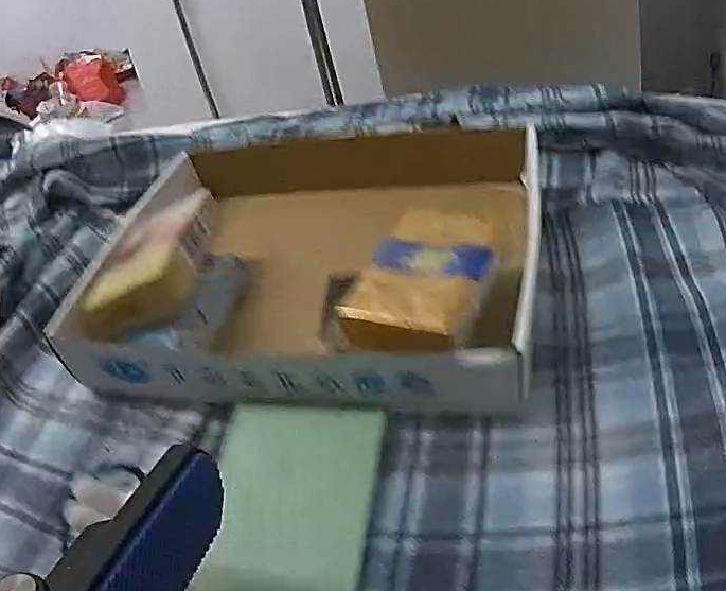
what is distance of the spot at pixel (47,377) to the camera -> 360 mm
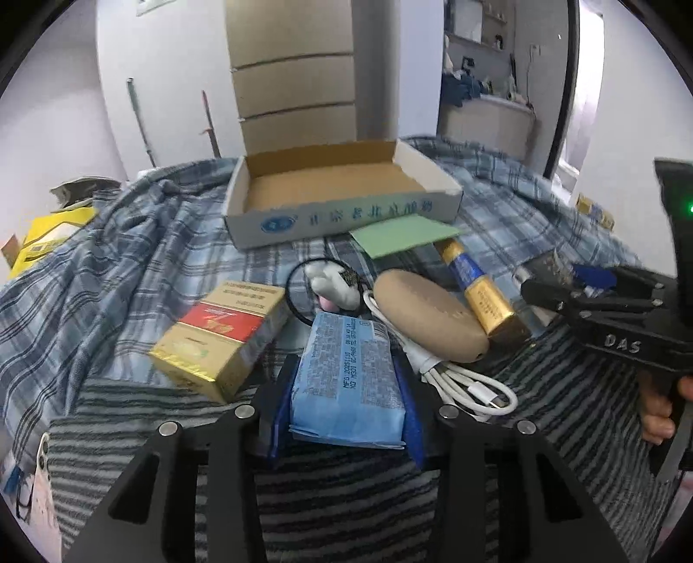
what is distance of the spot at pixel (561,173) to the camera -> 1569 mm
